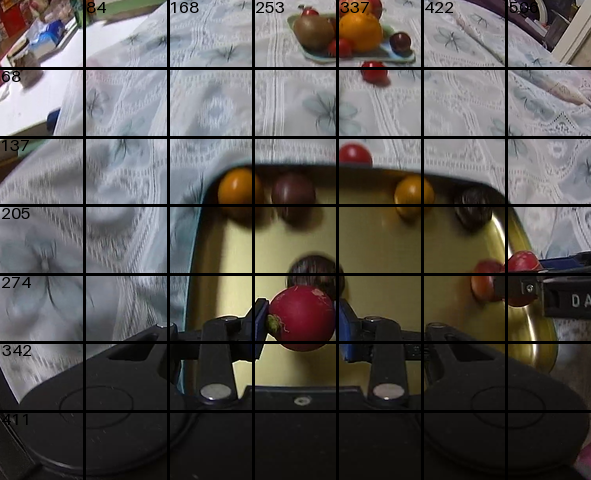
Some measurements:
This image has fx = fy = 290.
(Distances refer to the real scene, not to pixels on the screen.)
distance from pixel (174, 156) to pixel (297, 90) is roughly 16 cm
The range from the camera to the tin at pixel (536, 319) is 21 cm.
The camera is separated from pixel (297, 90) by 31 cm.
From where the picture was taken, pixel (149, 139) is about 28 cm away.
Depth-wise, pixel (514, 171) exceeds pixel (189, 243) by 7 cm.
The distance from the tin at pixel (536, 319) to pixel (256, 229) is 29 cm.
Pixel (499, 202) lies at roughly 26 cm from the camera.
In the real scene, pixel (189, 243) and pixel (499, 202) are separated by 32 cm, point to point.
